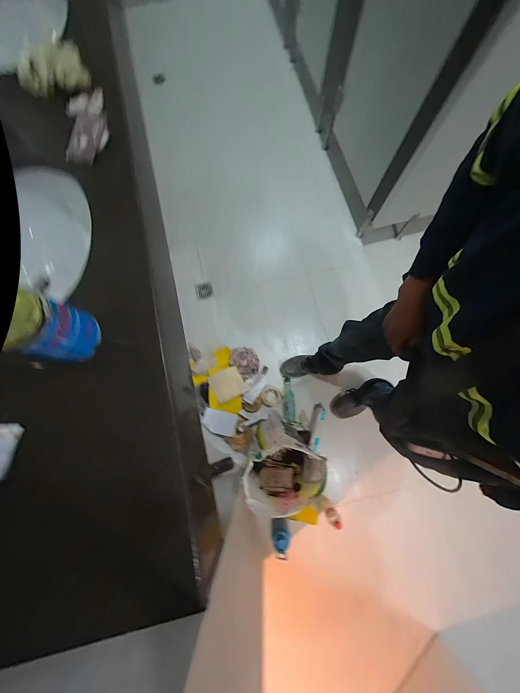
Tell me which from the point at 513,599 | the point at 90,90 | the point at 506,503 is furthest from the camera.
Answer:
the point at 513,599

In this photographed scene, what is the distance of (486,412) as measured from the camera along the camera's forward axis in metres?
0.286

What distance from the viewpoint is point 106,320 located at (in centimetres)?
85.4

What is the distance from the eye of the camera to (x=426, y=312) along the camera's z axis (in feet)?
1.372

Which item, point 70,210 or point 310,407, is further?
point 310,407

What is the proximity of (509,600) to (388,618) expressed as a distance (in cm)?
51.8

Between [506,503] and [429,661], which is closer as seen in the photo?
[506,503]

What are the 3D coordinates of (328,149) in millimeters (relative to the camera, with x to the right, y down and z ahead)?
(473, -1366, 1637)

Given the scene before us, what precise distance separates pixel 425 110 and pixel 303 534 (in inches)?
72.96

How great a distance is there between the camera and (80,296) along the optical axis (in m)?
0.791

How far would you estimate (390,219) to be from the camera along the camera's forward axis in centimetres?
127.3

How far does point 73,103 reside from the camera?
1.996 ft

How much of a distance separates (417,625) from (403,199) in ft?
6.479

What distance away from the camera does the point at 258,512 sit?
0.736m

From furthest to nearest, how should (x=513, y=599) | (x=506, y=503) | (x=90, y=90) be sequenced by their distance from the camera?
(x=513, y=599), (x=90, y=90), (x=506, y=503)

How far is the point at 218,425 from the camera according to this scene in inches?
46.72

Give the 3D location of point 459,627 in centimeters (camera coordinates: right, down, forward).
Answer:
(87.1, 122.7, 102.9)

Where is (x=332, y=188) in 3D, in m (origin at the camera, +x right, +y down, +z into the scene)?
(0.480, -1.051, 1.568)

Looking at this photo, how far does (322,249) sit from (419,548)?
1652 millimetres

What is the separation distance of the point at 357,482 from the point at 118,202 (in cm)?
150.3

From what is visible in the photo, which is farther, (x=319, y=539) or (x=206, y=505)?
(x=319, y=539)

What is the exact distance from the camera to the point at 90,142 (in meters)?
0.583

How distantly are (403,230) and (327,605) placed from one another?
202.9 cm
